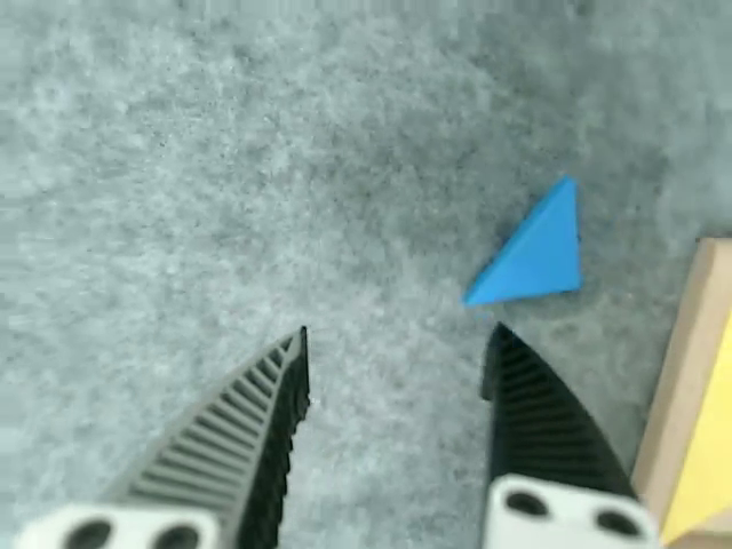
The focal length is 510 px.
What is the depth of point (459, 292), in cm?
16.4
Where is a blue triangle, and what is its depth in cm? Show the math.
Position in the image: (538, 263)
Edges: (512, 236), (577, 288)
Span in the image = sqrt((577 - 512)^2 + (288 - 236)^2) = 83 px
Real span: about 2.6 cm
Distance from the camera = focal length * real span / span in the image = 510 * 2.6 / 83 = 16.0 cm
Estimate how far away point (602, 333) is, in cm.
16.9
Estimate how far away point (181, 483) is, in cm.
8.0
